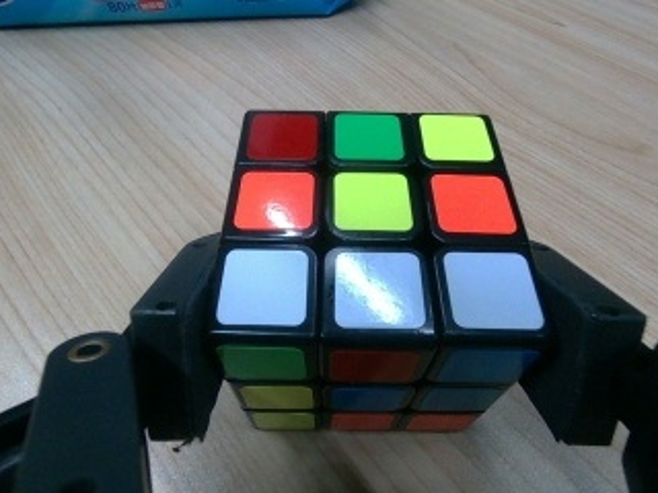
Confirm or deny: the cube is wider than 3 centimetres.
Yes
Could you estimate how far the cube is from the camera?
Approx. 7.1 centimetres
